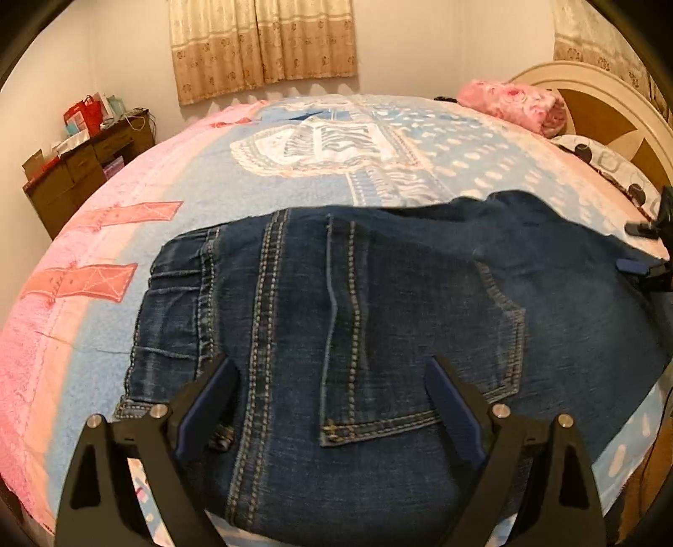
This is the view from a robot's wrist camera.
what depth is pixel (240, 286) at
(in millimeters)
Answer: The range from the camera to pixel (240, 286) is 124 mm.
What's the depth of pixel (310, 314) in this frame in millimeters?
Answer: The depth at pixel (310, 314) is 119 mm.
Is pixel (164, 302) nearer to the camera than pixel (128, 208), or the other way round?
Answer: Depth-wise, of pixel (128, 208) and pixel (164, 302), the nearer is pixel (164, 302).
Quick check: how far is pixel (128, 208) from pixel (416, 367) in millimeters?
Answer: The distance separating pixel (128, 208) and pixel (416, 367) is roughly 381 mm.
From where the camera is, is pixel (146, 243) the more distant one compared to pixel (416, 367)? Yes or no?
Answer: Yes
